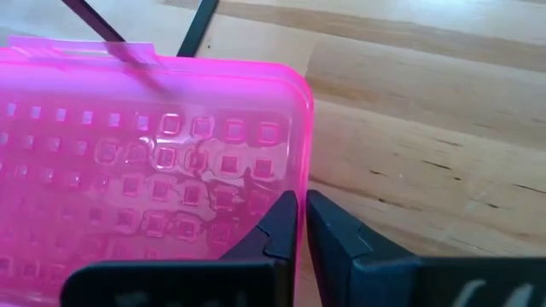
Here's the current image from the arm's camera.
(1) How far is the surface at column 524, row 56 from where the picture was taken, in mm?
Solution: 148 mm
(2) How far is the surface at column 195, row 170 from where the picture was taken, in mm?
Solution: 135 mm
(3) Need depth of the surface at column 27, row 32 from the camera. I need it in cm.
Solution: 20.0 cm
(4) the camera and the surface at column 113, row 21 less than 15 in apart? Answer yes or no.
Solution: yes
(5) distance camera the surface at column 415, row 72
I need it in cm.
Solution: 15.4 cm
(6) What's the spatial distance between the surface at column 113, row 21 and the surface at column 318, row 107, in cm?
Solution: 15.8 cm
